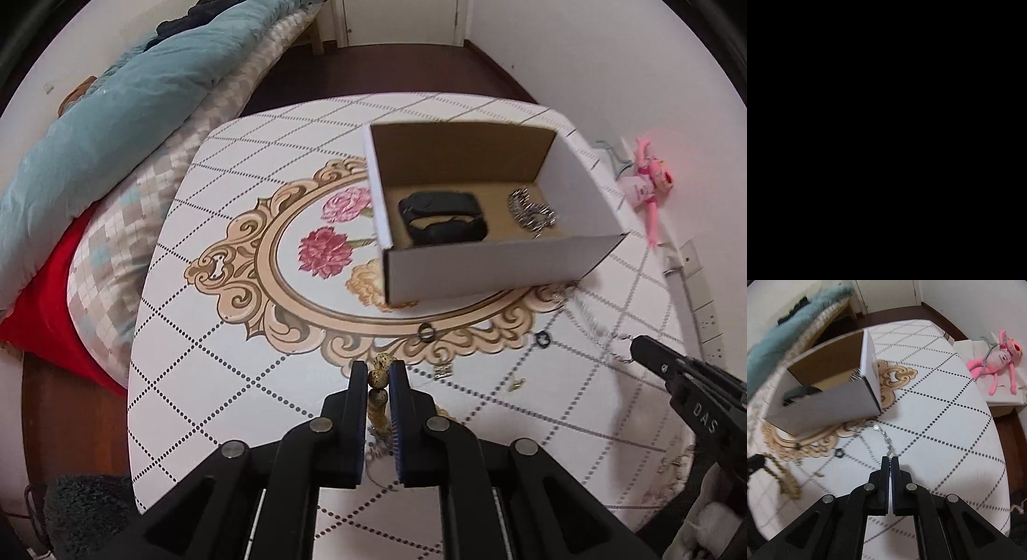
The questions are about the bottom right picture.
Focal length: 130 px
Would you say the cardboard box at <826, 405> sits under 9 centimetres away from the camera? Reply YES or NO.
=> NO
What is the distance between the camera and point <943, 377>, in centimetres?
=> Approximately 18.3 centimetres
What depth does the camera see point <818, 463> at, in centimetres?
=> Approximately 16.2 centimetres
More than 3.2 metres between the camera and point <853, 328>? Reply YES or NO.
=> NO
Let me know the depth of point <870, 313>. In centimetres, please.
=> Approximately 156.9 centimetres
